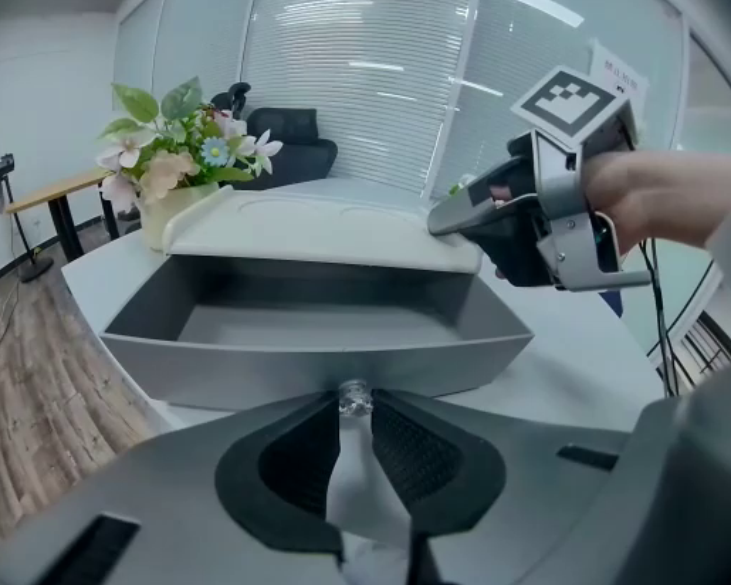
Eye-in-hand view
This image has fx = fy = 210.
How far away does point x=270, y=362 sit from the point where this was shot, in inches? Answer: 3.8 inches
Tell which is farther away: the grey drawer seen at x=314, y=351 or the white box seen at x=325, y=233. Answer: the white box
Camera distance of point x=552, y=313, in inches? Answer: 10.7 inches
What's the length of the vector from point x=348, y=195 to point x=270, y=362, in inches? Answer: 24.4 inches
